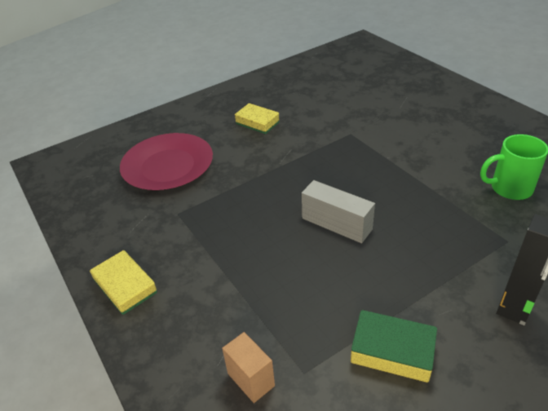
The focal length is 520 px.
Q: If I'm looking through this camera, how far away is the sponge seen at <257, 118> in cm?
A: 123.1 cm
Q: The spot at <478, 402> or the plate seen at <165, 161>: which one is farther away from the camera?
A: the plate seen at <165, 161>
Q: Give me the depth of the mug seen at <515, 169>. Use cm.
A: 97.4 cm
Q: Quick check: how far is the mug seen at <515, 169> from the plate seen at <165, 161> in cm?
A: 71.7 cm
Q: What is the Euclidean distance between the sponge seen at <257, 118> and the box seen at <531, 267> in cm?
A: 70.0 cm
